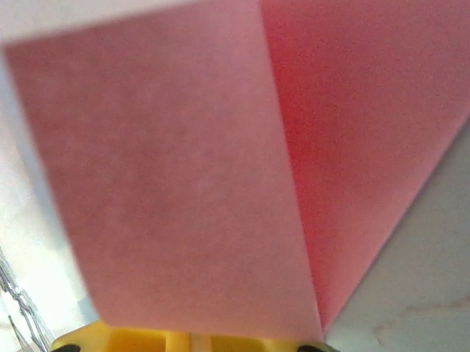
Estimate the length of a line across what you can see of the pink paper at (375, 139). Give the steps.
Real size: about 2.3 cm
Opposite edges: (291, 156), (463, 123)
Apparent size = sqrt((463 - 291)^2 + (156 - 123)^2) = 175 px
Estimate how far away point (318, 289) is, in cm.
6.2
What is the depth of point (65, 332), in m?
0.266
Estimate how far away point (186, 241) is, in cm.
6.4
